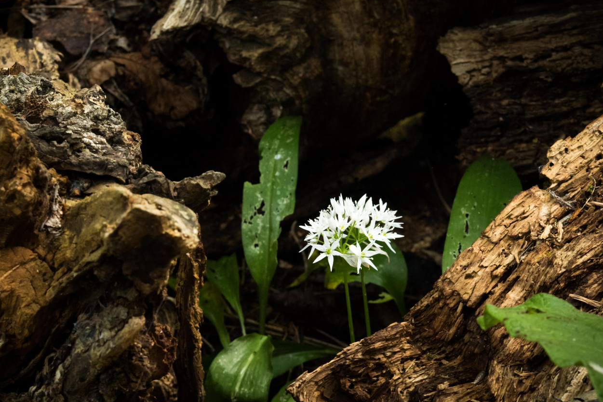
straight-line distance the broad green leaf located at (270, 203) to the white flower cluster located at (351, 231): 2.7 inches.
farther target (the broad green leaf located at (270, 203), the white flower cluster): The broad green leaf.
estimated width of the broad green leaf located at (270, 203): 1.0 inches.
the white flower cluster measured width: 1.5 inches.
